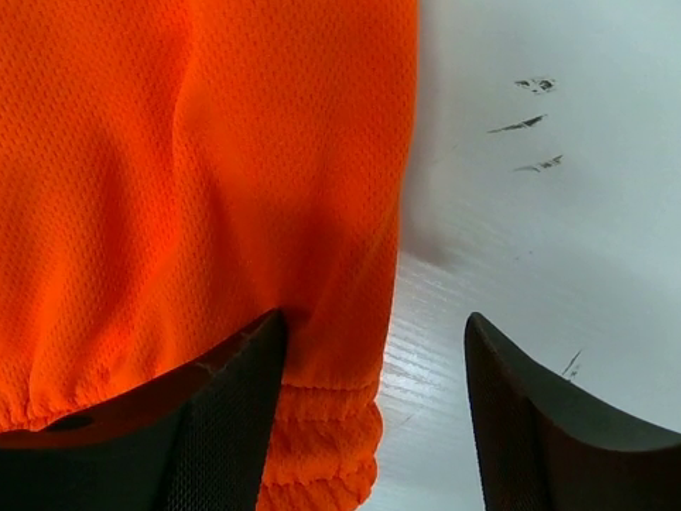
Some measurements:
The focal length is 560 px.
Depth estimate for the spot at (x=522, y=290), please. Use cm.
That's 16.8 centimeters.
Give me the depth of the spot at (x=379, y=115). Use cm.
Depth: 13.5 centimeters.
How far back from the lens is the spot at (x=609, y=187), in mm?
Around 157 millimeters.
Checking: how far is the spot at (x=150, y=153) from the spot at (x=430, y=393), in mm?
Roughly 111 millimeters in a straight line.
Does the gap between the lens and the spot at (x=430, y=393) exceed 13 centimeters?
yes
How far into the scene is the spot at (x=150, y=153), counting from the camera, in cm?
Approximately 13.5 centimeters.
